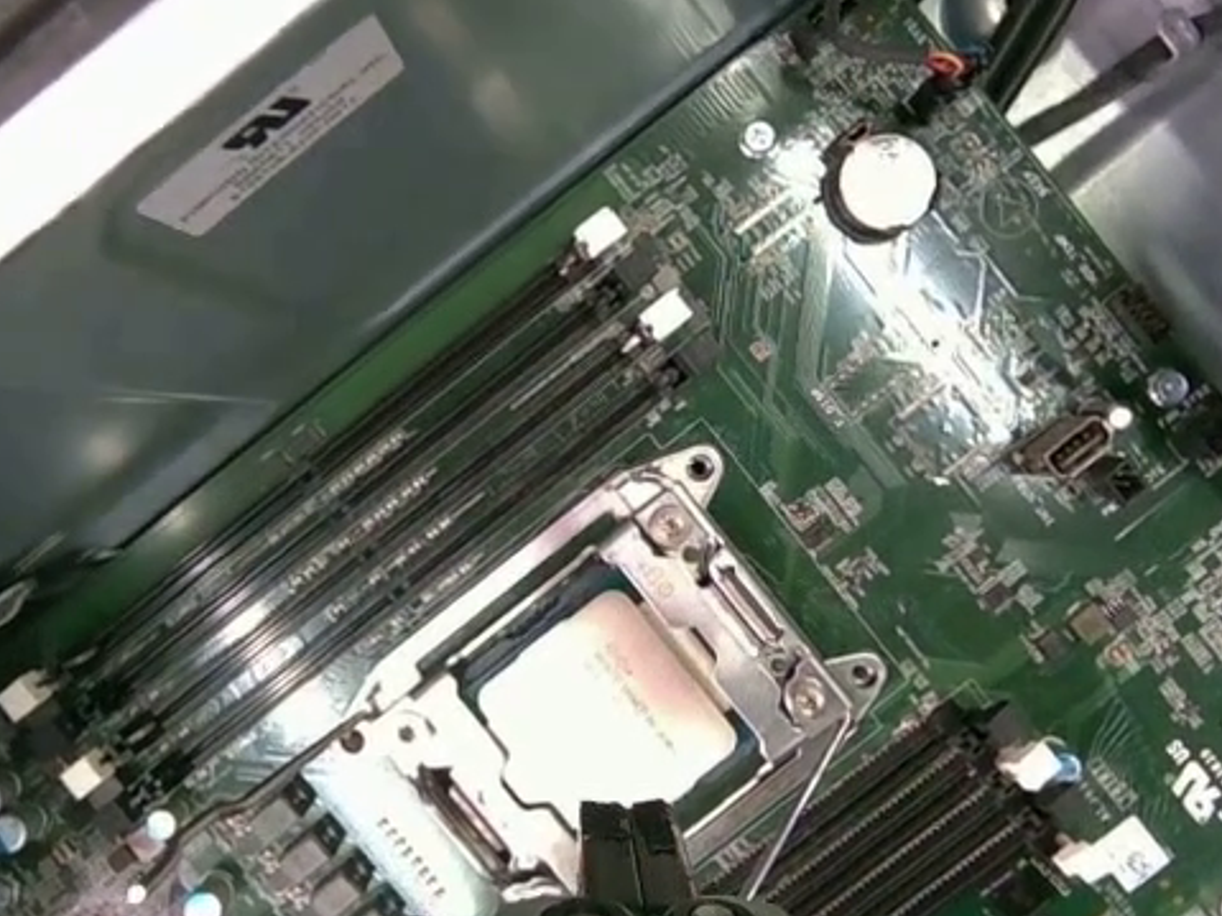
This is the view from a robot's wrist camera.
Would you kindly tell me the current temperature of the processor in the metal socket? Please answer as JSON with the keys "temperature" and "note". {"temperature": null, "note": "The processor's temperature can't be told from a photo."}
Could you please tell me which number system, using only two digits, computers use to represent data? The binary system
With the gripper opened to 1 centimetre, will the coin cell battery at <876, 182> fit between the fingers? no
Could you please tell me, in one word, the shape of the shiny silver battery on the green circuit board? Round
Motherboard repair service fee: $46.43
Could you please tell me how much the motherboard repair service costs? It costs $46.43.
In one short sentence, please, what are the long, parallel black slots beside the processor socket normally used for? They are normally used to hold a computer's memory modules.
